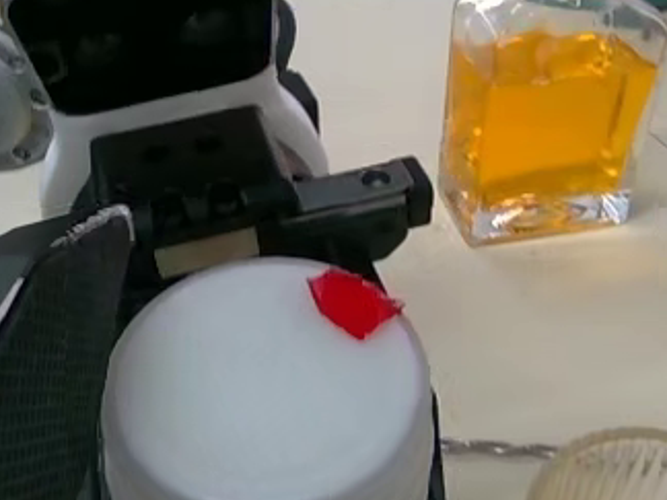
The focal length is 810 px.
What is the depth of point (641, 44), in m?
0.364
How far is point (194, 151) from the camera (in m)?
0.146
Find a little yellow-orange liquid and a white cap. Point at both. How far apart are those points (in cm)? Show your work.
Little yellow-orange liquid: pixel (546, 108), depth: about 36.9 cm
White cap: pixel (272, 437), depth: about 8.8 cm
Offset across the image: about 12.0 cm
Depth offset = 36.9 - 8.8 = 28.1 cm
Total distance = sqrt(offset across the image^2 + depth offset^2) = sqrt(12.0^2 + 28.1^2) = 30.6 cm
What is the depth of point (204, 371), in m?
0.094
